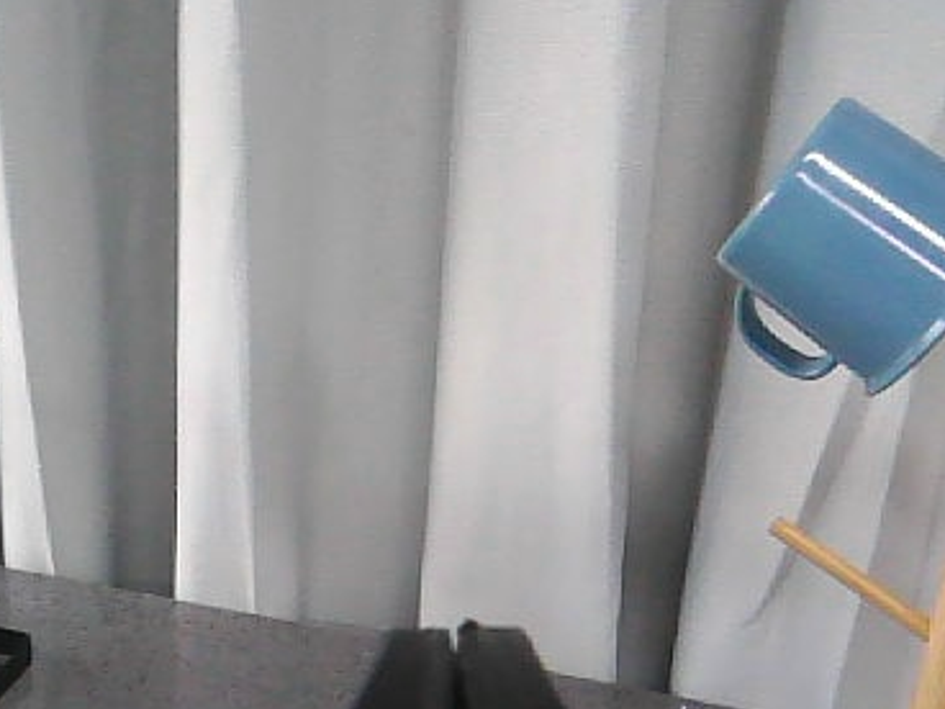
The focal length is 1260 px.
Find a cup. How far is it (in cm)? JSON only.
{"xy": [871, 245], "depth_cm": 37.2}
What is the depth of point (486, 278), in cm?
58.3
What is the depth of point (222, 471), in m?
0.650
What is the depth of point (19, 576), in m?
0.696
